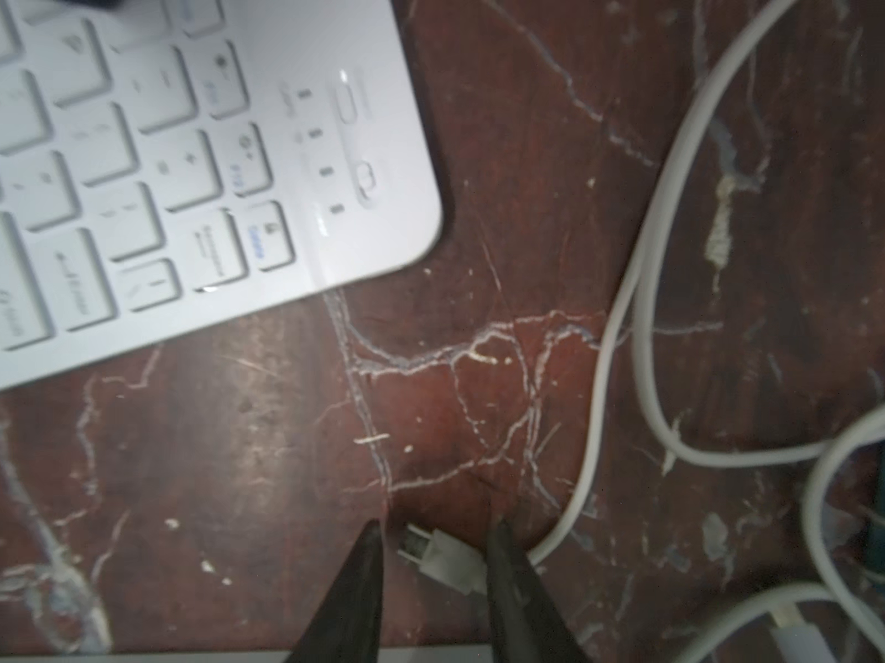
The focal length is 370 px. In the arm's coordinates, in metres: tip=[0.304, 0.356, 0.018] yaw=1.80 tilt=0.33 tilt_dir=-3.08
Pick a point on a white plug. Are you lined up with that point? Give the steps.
White plug: at (443, 559)
Spot straight below the gripper: (434, 521)
Offset right in the image ~ 0.002 m
Offset up in the image ~ -0.009 m
Image right, in the arm's axes = (cos(yaw), sin(yaw)) = (cos(1.80), sin(1.80)) = (-0.227, 0.974)
Image up, in the arm's axes = (-sin(yaw), cos(yaw)) = (-0.974, -0.227)
Move = offset right * image right + offset up * image up = 0.002 * (-0.227, 0.974) + (-0.009) * (-0.974, -0.227) = (0.008, 0.004) m
New position = tip + move = (0.304, 0.356) + (0.008, 0.004) = (0.312, 0.360) m
Distance to move = sqrt(0.008**2 + 0.004**2) = 0.009 m
Lined up (within 0.02 m)? 0.009 < 0.02, so yes
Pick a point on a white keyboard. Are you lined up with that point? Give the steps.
White keyboard: at (83, 172)
Spot straight below the gripper: (434, 521)
Offset right in the image ~ -0.083 m
Offset up in the image ~ 0.084 m
Image right, in the arm's axes = (cos(yaw), sin(yaw)) = (cos(1.80), sin(1.80)) = (-0.227, 0.974)
Image up, in the arm's axes = (-sin(yaw), cos(yaw)) = (-0.974, -0.227)
Move = offset right * image right + offset up * image up = -0.083 * (-0.227, 0.974) + 0.084 * (-0.974, -0.227) = (-0.063, -0.100) m
New position = tip + move = (0.304, 0.356) + (-0.063, -0.100) = (0.241, 0.256) m
Distance to move = sqrt((-0.063)**2 + (-0.100)**2) = 0.118 m
Lined up (within 0.02 m)? 0.118 >= 0.02, so no
